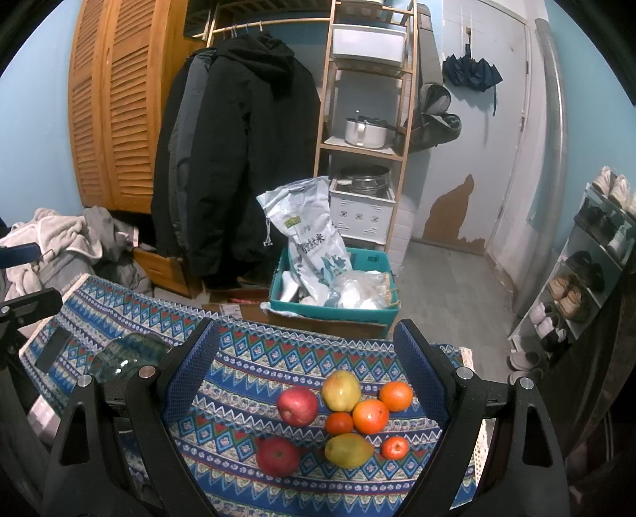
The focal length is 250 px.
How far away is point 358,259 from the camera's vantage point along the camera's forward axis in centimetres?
83.6

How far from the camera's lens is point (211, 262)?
28.88 inches

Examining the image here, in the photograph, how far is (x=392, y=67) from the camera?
59.9 cm

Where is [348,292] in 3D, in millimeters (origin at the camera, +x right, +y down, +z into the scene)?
(112, 96, 661)

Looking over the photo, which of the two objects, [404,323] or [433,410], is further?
[404,323]

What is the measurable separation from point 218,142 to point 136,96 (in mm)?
451

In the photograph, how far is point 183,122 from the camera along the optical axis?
22.19 inches

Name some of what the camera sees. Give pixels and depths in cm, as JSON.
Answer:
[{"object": "wooden shelf", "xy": [366, 147], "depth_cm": 75.4}, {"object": "teal bin", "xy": [334, 306], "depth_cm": 65.1}, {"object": "yellow-green pear", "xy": [341, 391], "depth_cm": 37.4}, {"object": "black coat", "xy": [235, 159], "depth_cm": 61.1}, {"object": "patterned cloth", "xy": [247, 358], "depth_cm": 46.1}]

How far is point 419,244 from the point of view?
1.665m

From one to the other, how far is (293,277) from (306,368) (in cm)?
32.9

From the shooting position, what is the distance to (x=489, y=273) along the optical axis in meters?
1.401

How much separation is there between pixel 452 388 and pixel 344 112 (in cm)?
108.3

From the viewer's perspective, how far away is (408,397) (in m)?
0.360

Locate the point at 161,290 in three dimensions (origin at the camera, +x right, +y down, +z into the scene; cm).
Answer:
(-74.5, 17.0, 108.3)

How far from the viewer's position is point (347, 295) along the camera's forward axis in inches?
25.97

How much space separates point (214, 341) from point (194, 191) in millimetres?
609

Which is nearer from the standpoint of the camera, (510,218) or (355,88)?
(355,88)

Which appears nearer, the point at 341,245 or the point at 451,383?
the point at 451,383
